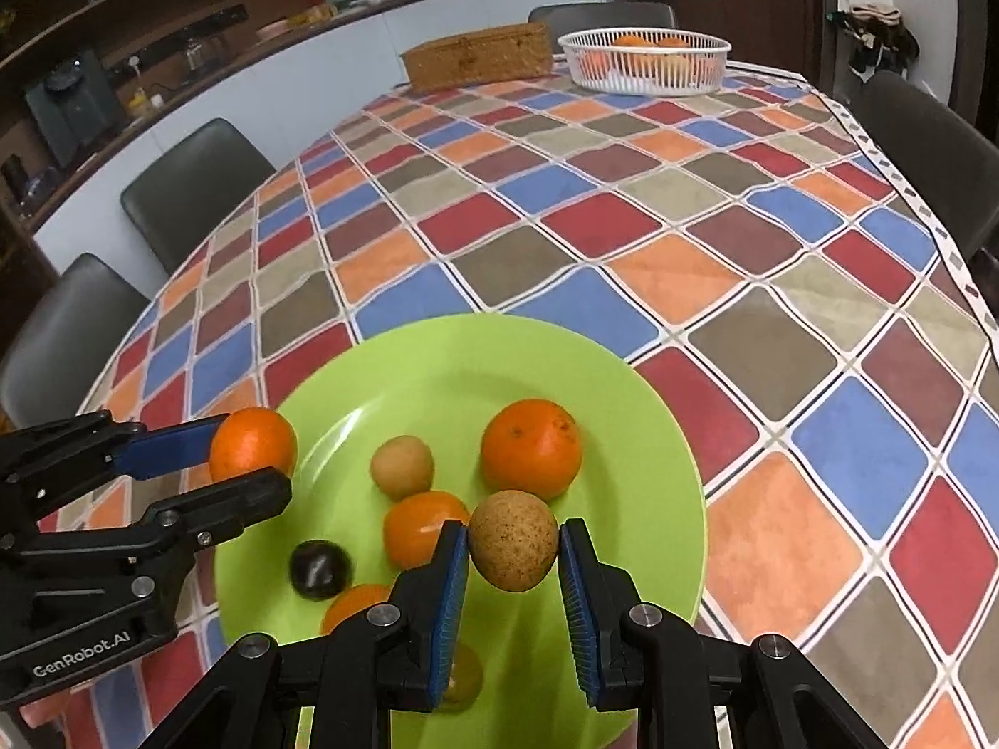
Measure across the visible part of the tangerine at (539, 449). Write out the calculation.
Actual size ≈ 3.9 cm
Endpoints: (482, 436), (583, 459)
Apparent size = √((583 - 482)² + (459 - 436)²) = 104 px
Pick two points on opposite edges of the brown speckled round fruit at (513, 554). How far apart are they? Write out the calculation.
Actual size ≈ 2.9 cm
Endpoints: (513, 490), (513, 592)
Apparent size = 592 - 490 = 102 px
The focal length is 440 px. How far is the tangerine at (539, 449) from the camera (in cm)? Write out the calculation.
Depth = focal length × actual size / apparent size = 440 × 3.9 / 104 = 16.5 cm
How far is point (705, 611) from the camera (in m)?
0.14
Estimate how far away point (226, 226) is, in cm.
48.0
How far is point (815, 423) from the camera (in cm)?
17.5
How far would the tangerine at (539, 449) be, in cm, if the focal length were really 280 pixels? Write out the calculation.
Depth = focal length × actual size / apparent size = 280 × 3.9 / 104 = 10.5 cm
